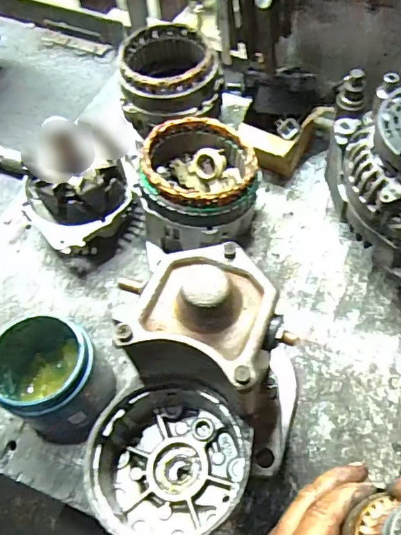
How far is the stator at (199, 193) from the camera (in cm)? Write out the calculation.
Edge pixels: (198, 117), (198, 248)
True size: about 15.3 cm
Apparent size = 248 - 117 = 131 px
Focal length: about 480 px
Distance = focal length * true size / apparent size = 480 * 15.3 / 131 = 56.1 cm
